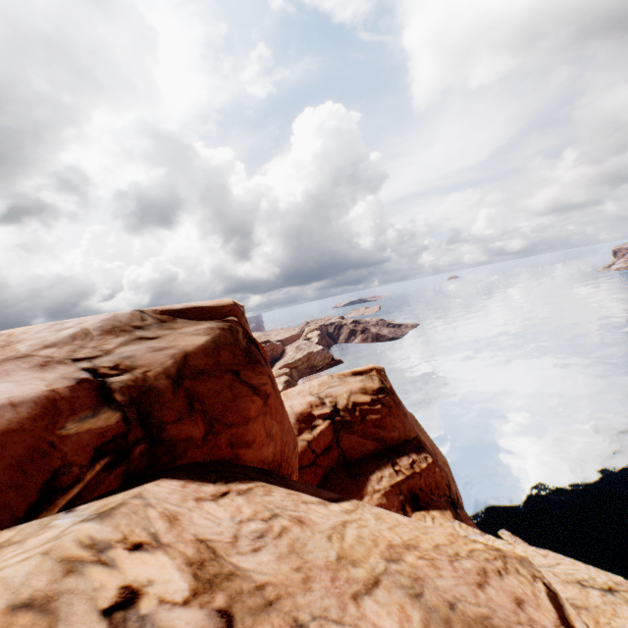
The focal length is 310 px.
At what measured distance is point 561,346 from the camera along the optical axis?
3014 inches

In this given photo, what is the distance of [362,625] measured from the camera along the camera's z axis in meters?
3.96

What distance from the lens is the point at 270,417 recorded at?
8.83m

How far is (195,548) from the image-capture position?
4.29m

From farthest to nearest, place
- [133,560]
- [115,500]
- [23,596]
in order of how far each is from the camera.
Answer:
[115,500] > [133,560] > [23,596]

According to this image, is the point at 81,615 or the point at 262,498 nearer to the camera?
the point at 81,615

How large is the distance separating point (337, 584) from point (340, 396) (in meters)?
20.2

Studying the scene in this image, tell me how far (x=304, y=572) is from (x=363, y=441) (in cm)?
1888

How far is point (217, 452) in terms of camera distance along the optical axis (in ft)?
24.0

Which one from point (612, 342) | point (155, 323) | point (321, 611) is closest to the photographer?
point (321, 611)

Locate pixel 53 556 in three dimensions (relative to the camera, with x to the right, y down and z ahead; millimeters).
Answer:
(-2816, 2625, 3395)

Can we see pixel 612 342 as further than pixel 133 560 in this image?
Yes

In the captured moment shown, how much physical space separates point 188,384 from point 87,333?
10.2 feet

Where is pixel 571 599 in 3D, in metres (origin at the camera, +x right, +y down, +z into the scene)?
(8.56, 9.48, 10.44)

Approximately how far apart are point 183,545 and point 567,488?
1801 inches

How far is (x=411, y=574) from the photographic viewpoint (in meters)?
5.05

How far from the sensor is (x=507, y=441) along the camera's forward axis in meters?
45.3

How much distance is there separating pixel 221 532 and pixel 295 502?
186cm

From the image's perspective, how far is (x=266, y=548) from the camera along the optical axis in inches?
187

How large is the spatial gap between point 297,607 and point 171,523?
2094 mm

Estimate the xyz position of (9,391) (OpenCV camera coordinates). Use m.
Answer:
(-5.65, 1.43, 5.82)

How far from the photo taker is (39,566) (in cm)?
323

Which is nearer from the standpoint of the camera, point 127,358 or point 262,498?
point 262,498
